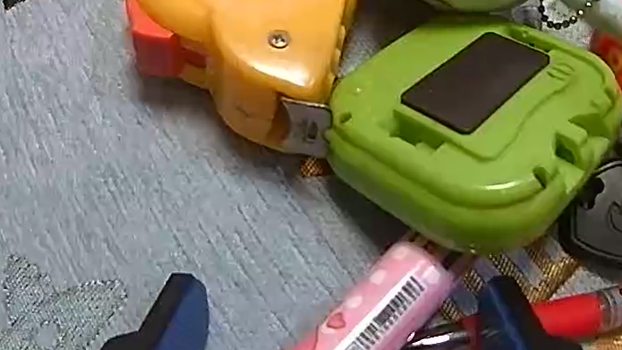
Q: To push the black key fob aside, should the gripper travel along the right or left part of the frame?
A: right
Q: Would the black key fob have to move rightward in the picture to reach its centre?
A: no
